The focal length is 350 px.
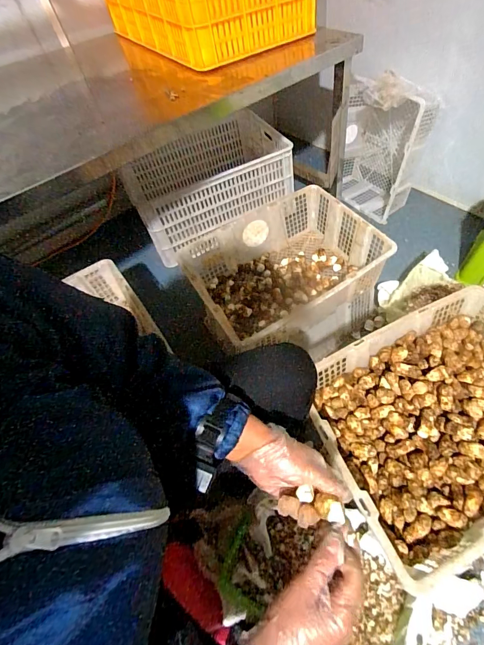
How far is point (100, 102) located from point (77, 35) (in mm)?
241

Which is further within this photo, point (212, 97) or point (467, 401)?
point (212, 97)

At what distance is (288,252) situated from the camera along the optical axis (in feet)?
3.489

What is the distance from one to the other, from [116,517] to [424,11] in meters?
1.525

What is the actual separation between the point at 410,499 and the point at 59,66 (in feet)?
4.455

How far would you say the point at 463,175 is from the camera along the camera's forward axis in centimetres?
115.8

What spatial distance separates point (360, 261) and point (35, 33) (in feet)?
3.651

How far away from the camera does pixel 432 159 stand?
3.986 feet

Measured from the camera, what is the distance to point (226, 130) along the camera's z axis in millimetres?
1334

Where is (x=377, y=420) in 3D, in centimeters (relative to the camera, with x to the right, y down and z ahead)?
(27.0, 17.8, 67.3)

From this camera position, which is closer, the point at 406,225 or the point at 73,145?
the point at 73,145

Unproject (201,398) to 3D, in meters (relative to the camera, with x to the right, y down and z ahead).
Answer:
(-0.042, 0.085, 0.457)

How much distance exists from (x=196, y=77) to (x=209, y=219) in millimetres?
502

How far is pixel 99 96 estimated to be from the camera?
99.2 cm

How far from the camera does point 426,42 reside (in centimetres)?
98.7

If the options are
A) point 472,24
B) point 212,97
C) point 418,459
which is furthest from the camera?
point 472,24

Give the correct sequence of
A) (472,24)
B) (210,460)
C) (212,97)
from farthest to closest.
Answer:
(472,24) > (212,97) > (210,460)

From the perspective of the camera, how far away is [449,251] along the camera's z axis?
45.48 inches

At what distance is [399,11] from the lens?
964mm

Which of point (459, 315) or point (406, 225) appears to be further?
point (406, 225)

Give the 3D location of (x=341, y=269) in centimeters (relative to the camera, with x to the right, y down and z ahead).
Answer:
(30.1, -16.7, 97.0)

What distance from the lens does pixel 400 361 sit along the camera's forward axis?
679 millimetres

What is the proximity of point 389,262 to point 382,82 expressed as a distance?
61.5cm
